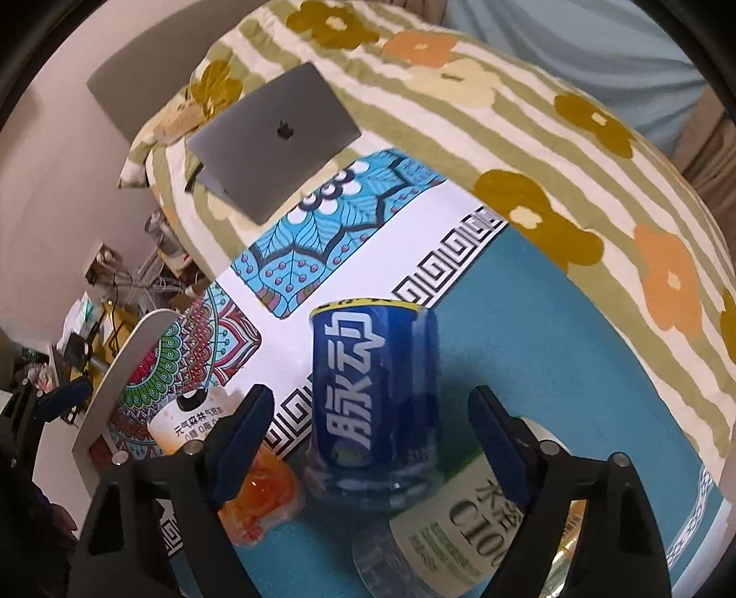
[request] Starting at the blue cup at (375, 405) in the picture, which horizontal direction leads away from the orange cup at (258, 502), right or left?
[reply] right
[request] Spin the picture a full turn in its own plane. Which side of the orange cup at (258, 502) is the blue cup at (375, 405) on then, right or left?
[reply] right
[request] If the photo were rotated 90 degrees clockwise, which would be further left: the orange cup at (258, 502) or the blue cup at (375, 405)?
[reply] the orange cup
